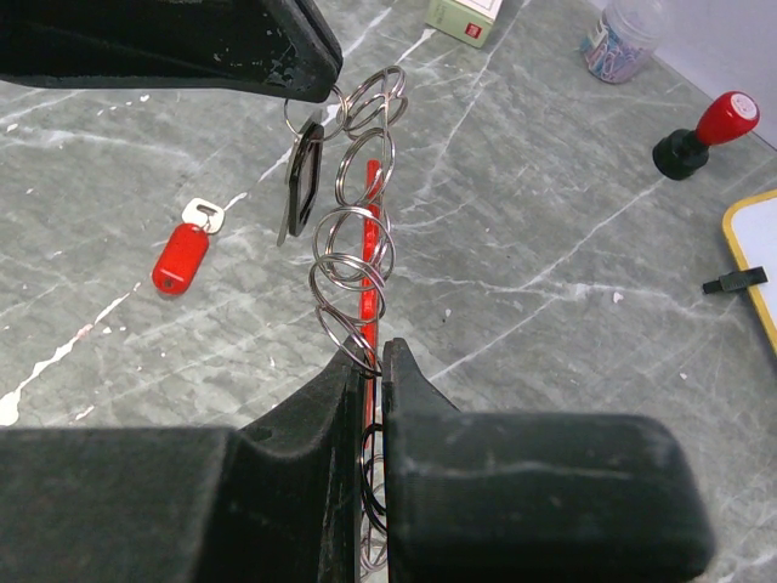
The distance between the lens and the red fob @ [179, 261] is 0.29 m.
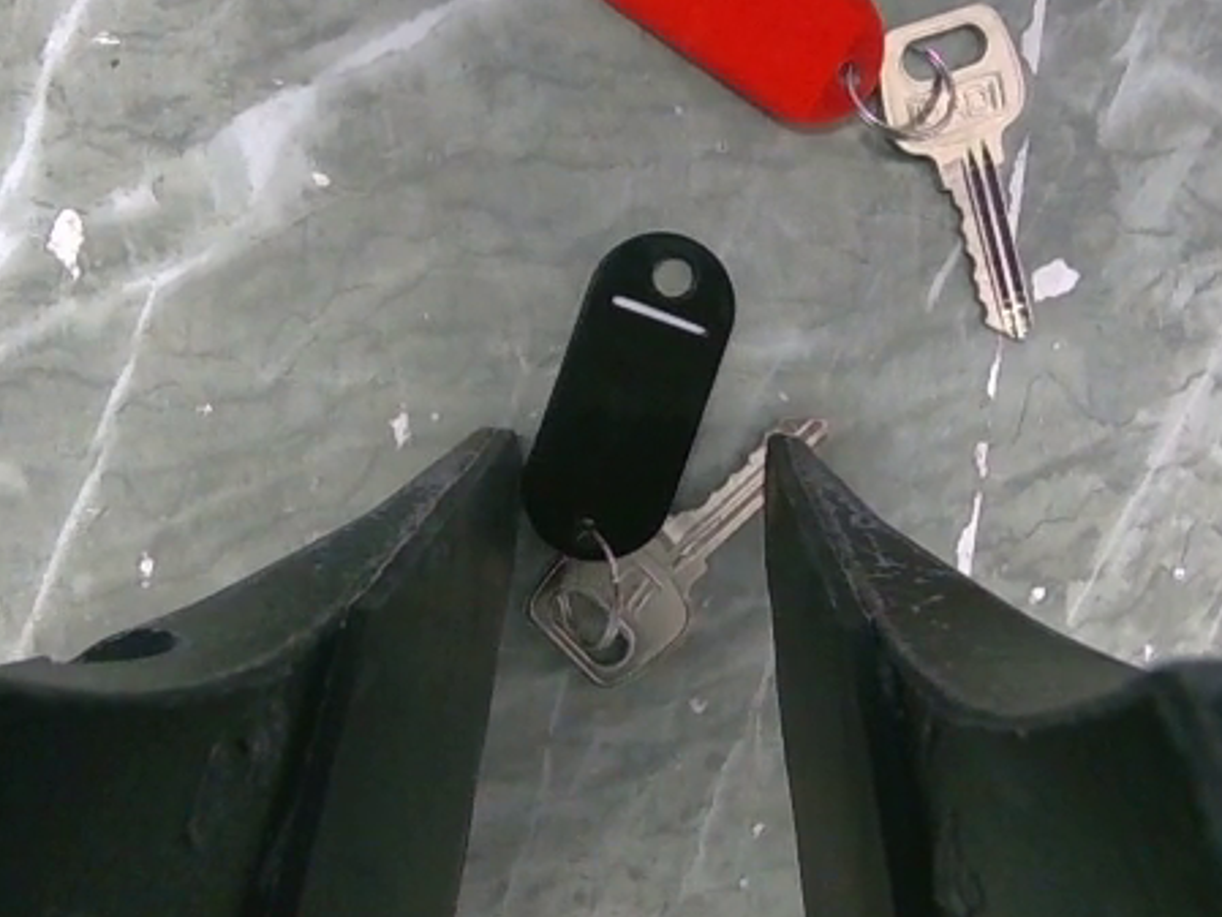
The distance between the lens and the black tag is 0.15 m.
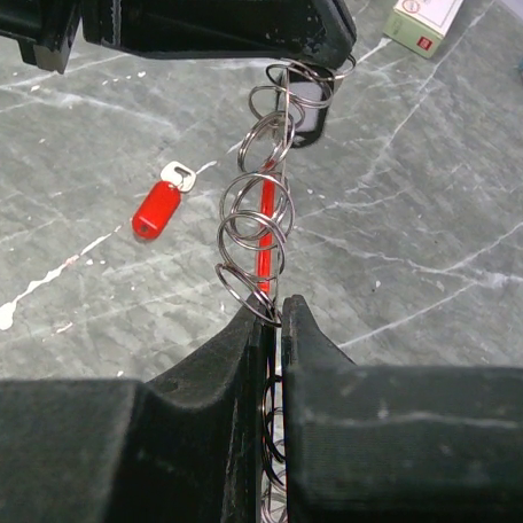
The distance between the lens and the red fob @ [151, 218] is 0.33 m.
